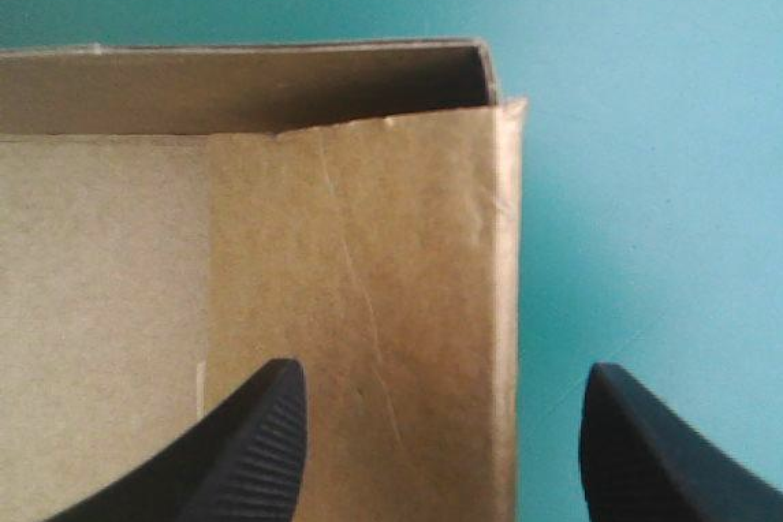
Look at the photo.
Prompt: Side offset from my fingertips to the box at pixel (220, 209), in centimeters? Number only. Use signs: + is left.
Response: +7.0

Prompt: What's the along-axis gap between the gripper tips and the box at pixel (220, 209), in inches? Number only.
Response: 4.0

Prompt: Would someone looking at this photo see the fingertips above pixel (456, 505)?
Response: yes

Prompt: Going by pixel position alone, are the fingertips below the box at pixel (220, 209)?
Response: yes

